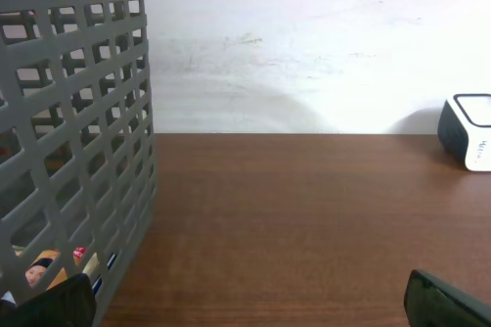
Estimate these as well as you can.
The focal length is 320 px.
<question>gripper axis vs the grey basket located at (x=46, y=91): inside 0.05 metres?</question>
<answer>Nope.</answer>
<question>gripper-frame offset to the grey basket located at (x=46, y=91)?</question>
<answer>Left: 0.102 metres, up: 0.041 metres and forward: 0.088 metres.</answer>
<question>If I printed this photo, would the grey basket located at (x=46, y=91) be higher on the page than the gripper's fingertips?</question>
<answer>Yep.</answer>
